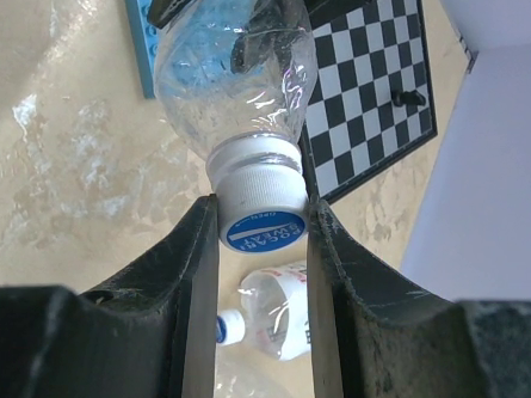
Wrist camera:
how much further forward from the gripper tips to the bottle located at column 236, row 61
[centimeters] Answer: 4.7 cm.
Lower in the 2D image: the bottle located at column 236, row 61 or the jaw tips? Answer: The jaw tips.
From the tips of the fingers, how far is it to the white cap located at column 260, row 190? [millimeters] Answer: 11 mm.
